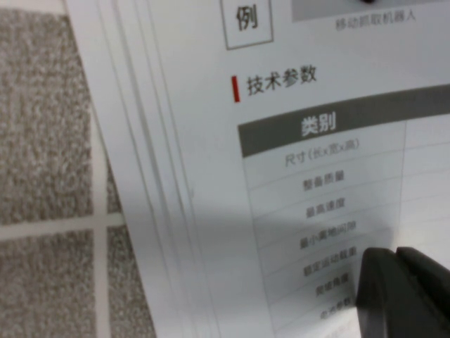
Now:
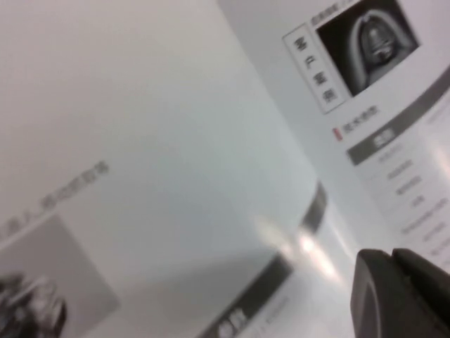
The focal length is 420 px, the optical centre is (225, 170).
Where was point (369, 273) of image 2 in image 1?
on the gripper
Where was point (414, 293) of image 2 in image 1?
on the gripper
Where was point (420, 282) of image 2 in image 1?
on the gripper
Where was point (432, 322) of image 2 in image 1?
on the gripper
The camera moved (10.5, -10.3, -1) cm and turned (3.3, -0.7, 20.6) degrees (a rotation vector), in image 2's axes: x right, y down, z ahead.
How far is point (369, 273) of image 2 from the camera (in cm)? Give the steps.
In image 1: it moves with the camera, so can't triangulate
Estimated depth ≈ 9.7 cm
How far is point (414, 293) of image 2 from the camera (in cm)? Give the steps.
In image 1: it moves with the camera, so can't triangulate
Estimated depth ≈ 8.9 cm
